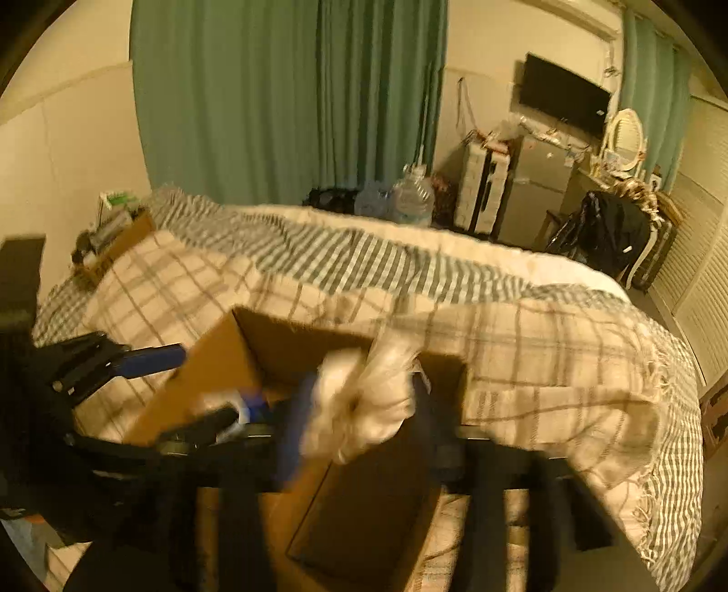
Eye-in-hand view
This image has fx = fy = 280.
The estimated depth of point (505, 345) from the camera is 27 centimetres.
The distance from the camera to point (205, 188) is 101 centimetres.
The estimated depth of point (467, 348) from the camera is 28 centimetres.
The camera is separated from point (477, 82) by 138 centimetres.
Point (390, 118) is at a depth of 176 centimetres.
